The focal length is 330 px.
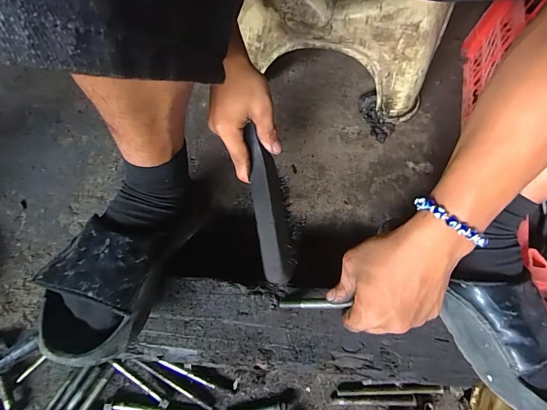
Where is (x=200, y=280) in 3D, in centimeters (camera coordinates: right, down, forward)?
(-8.4, 8.7, 38.4)

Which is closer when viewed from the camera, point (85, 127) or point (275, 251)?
point (275, 251)

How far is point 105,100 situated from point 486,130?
273 mm

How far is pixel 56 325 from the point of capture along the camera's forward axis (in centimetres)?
32.3

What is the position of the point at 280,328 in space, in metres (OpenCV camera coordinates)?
(0.008, 0.139, 0.371)

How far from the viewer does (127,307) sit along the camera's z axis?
1.040ft

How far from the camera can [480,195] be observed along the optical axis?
240mm

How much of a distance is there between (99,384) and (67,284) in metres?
0.197

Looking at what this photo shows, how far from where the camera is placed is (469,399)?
42.2 centimetres

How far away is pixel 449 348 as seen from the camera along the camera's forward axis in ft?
1.203

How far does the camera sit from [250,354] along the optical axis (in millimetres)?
363

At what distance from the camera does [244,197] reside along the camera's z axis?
51.3 centimetres

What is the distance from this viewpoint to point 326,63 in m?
0.591

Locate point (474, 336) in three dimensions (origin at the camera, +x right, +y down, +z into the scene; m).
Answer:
(0.192, 0.125, 0.314)

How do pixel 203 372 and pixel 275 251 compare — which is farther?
pixel 203 372

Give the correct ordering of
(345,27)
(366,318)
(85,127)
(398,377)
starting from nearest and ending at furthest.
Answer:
1. (366,318)
2. (398,377)
3. (345,27)
4. (85,127)

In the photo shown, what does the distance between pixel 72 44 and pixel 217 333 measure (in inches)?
12.89

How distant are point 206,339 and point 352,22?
0.424m

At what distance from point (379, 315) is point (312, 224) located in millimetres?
250

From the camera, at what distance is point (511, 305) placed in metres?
0.298

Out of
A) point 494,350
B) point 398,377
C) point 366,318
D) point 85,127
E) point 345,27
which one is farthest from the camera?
point 85,127

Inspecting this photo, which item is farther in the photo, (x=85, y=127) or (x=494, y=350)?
(x=85, y=127)

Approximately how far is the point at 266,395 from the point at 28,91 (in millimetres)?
599
